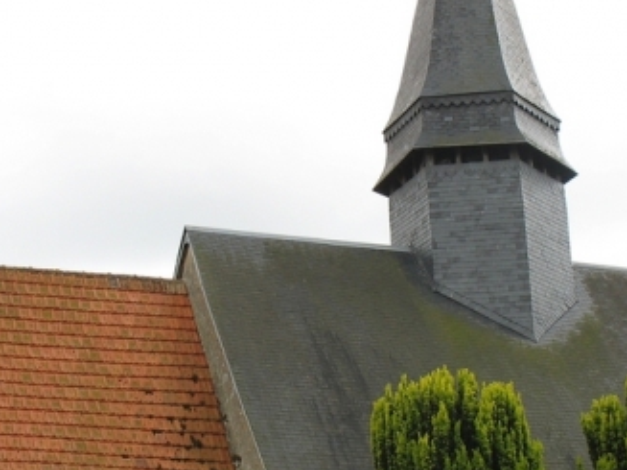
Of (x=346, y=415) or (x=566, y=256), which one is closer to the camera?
(x=346, y=415)

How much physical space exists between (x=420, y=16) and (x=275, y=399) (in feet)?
31.9

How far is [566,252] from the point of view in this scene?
23684 millimetres

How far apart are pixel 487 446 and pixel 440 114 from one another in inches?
392

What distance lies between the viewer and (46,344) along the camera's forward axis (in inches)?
783

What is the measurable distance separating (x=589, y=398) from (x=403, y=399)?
6.58m

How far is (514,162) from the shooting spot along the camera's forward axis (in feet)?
75.4

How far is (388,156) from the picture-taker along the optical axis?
81.6 ft

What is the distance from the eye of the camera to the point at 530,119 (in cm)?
2374

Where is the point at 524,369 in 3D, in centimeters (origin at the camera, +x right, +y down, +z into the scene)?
(326, 207, 2096)

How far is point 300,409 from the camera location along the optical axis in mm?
18743

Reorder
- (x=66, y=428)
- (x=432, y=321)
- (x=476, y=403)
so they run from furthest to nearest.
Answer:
(x=432, y=321)
(x=66, y=428)
(x=476, y=403)

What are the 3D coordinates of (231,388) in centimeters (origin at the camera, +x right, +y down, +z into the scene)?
(-116, 216, 1919)

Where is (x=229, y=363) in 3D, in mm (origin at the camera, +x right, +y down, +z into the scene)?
(-1180, 1801, 19164)

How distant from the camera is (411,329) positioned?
21338mm

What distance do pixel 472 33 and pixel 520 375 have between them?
6.82 metres

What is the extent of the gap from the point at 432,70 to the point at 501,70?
1.24 m

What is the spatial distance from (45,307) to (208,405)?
2.97 metres

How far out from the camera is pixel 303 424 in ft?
60.6

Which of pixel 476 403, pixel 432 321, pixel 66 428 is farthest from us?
pixel 432 321

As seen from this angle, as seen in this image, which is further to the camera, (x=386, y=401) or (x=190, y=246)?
(x=190, y=246)

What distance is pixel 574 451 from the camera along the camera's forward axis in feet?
63.9

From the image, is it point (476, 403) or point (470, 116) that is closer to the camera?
point (476, 403)
